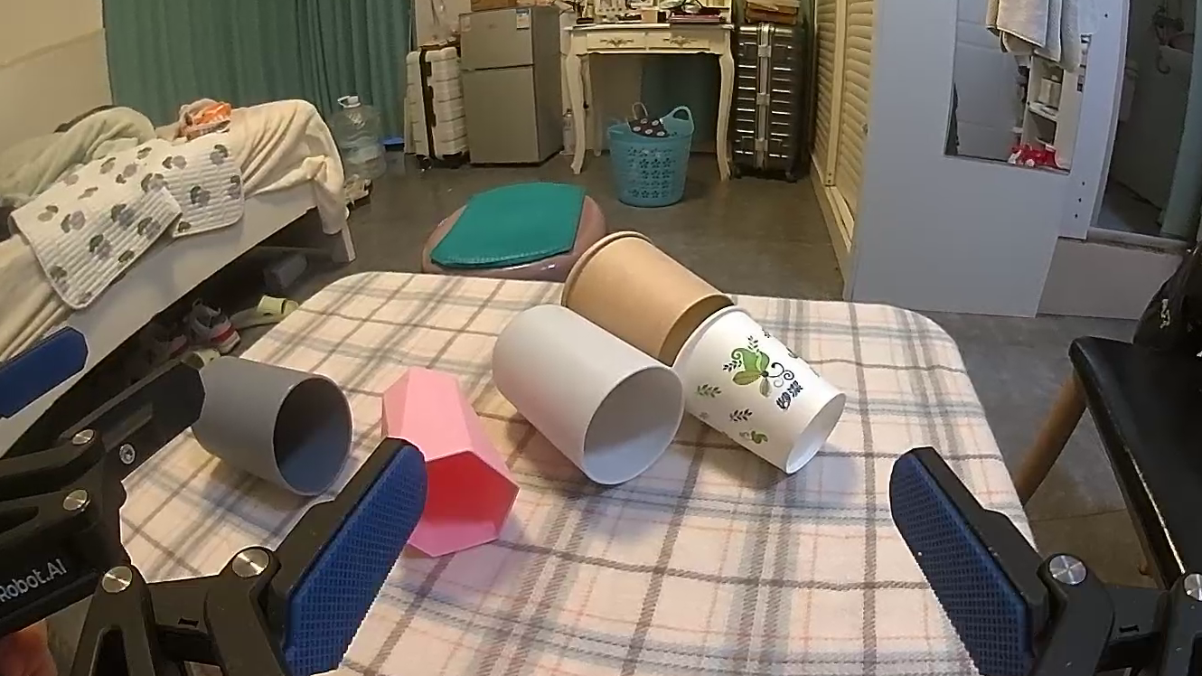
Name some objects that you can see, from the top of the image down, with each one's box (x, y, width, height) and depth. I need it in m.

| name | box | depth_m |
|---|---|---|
| gray mini refrigerator | [459, 7, 103, 157] | 2.513 |
| gray mini refrigerator | [729, 23, 82, 158] | 2.326 |
| blue plastic basket | [607, 107, 87, 100] | 2.097 |
| green cushioned stool | [422, 182, 184, 99] | 0.731 |
| brown paper cup | [562, 230, 172, 136] | 0.348 |
| white cup | [493, 305, 190, 179] | 0.302 |
| white cup | [675, 306, 171, 168] | 0.288 |
| gray cup | [193, 357, 159, 138] | 0.290 |
| pink plastic cup | [382, 368, 135, 189] | 0.238 |

